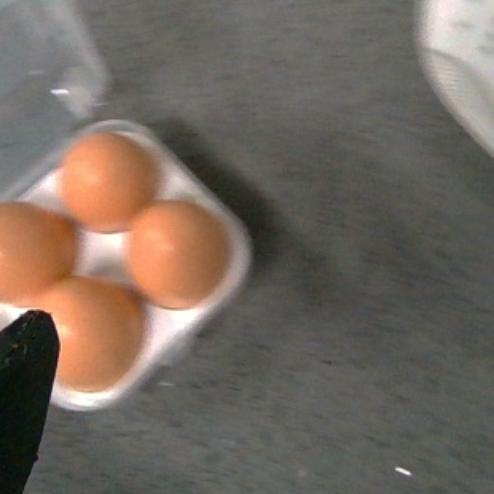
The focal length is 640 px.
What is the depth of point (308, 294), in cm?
27.9
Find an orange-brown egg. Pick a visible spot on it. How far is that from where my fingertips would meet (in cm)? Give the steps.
Where the fingertips would meet: at (300, 331), depth: about 10.0 cm
Orange-brown egg: at (177, 249), depth: about 23.3 cm
Ahead = object depth - fingertip depth = 23.3 - 10.0 = 13.3 cm
Right of the fingertips: about -3.5 cm
Down from the fingertips: about 0.0 cm
Straight-line distance = sqrt(ahead^2 + right^2 + down^2) = sqrt(13.3^2 + (-3.5)^2 + 0.0^2) = 13.8 cm
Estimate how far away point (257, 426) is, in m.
0.260
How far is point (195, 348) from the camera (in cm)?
27.4
